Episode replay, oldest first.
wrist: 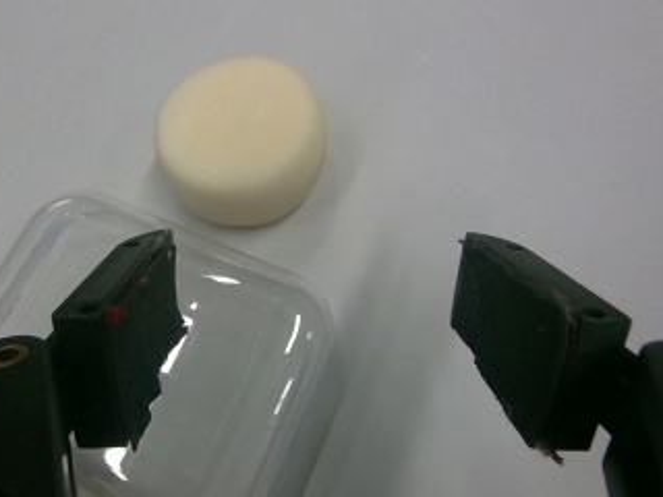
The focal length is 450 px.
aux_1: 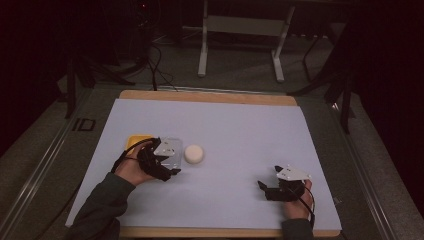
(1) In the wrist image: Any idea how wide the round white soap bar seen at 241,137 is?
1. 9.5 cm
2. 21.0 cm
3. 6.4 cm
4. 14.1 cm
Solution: 3
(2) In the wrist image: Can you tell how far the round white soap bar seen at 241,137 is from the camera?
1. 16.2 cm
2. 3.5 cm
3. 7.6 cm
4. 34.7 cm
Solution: 1
